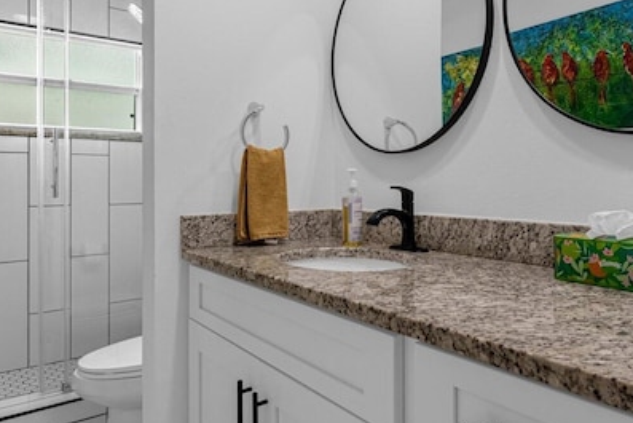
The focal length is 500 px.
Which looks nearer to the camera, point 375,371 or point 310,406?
point 375,371

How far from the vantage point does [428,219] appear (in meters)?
1.50

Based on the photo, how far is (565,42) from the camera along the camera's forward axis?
1.11 m

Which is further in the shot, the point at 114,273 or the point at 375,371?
the point at 114,273

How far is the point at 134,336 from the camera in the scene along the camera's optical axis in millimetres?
2947

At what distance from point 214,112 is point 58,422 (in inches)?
63.0

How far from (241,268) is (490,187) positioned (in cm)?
68

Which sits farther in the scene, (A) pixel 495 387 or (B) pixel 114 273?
(B) pixel 114 273

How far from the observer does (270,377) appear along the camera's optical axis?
1.13 meters

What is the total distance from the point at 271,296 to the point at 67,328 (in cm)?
203

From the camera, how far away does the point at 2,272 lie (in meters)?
2.92

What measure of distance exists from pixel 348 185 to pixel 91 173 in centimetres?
179

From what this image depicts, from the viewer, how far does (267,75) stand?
1.72 meters

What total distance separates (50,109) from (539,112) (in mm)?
2320

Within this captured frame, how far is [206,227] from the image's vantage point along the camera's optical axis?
161cm

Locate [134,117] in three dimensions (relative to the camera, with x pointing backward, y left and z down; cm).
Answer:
(-310, 108, -57)

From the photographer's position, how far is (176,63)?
154 cm

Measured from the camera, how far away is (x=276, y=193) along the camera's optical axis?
1.65 meters

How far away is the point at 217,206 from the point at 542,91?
1.02 meters

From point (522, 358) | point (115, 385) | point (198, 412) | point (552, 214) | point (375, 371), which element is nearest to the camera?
point (522, 358)

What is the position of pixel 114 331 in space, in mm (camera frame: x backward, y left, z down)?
(-2891, 1078, 634)

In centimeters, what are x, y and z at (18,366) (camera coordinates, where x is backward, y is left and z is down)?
(-298, 160, 83)

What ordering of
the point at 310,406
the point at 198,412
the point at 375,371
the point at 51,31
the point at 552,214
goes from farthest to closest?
the point at 51,31
the point at 198,412
the point at 552,214
the point at 310,406
the point at 375,371
